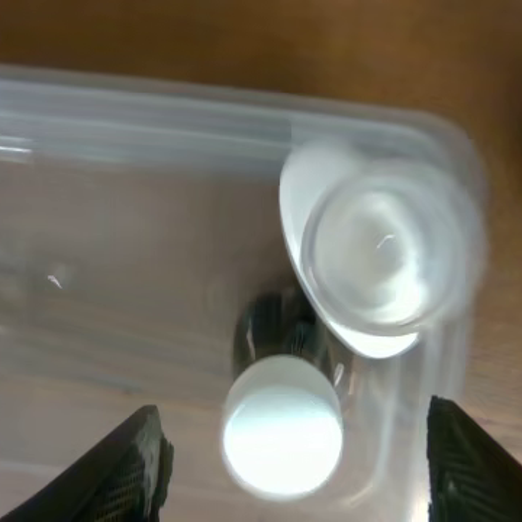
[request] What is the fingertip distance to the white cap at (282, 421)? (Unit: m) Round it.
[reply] Estimated at 0.02 m.
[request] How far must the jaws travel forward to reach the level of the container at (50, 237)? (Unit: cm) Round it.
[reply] Still 14 cm.
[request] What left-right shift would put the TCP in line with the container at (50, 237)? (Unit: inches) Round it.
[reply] Close to 4 in left.
